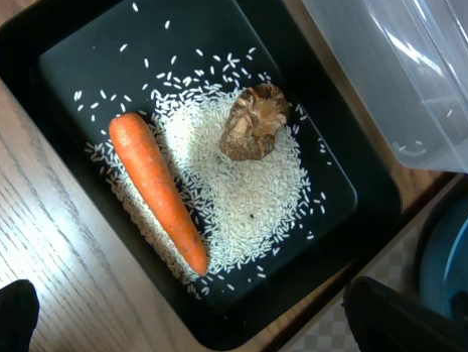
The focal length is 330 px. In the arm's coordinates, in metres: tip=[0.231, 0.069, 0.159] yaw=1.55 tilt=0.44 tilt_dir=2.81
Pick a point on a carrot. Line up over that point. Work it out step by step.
Carrot: pixel (133, 138)
Going straight down, the gripper lands at: (163, 217)
Offset right in the image ≈ -0.021 m
Offset up in the image ≈ 0.057 m
Image right, in the arm's axes = (cos(yaw), sin(yaw)) = (cos(1.55), sin(1.55)) = (0.021, 1.000)
Image up, in the arm's axes = (-sin(yaw), cos(yaw)) = (-1.000, 0.021)
Move = offset right × image right + offset up × image up = -0.021 × (0.021, 1.000) + 0.057 × (-1.000, 0.021) = (-0.057, -0.020) m
Target = tip + move = (0.231, 0.069) + (-0.057, -0.020) = (0.174, 0.049) m
Length of the move = √((-0.057)² + (-0.020)²) = 0.060 m
Lined up already (within 0.02 m)? 0.060 ≥ 0.02, so no
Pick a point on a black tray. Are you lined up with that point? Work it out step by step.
Black tray: pixel (56, 56)
Going straight down, the gripper lands at: (163, 217)
Offset right in the image ≈ -0.079 m
Offset up in the image ≈ 0.119 m
Image right, in the arm's axes = (cos(yaw), sin(yaw)) = (cos(1.55), sin(1.55)) = (0.021, 1.000)
Image up, in the arm's axes = (-sin(yaw), cos(yaw)) = (-1.000, 0.021)
Move = offset right × image right + offset up × image up = -0.079 × (0.021, 1.000) + 0.119 × (-1.000, 0.021) = (-0.121, -0.077) m
Target = tip + move = (0.231, 0.069) + (-0.121, -0.077) = (0.110, -0.008) m
Length of the move = √((-0.121)² + (-0.077)²) = 0.143 m
Lined up (within 0.02 m)? 0.143 ≥ 0.02, so no
